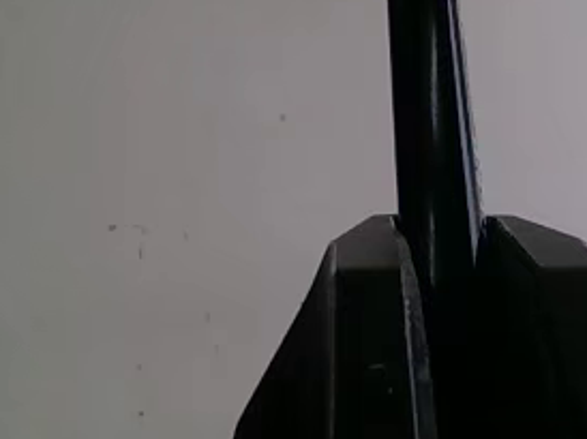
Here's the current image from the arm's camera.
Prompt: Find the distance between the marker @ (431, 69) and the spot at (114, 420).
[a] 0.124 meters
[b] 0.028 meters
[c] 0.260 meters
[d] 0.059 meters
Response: a

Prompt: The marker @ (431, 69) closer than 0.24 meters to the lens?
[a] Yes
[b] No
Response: a

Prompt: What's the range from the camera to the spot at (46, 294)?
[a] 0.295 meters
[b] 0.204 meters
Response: b

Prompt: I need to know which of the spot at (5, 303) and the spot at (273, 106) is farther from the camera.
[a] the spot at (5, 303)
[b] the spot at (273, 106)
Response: b

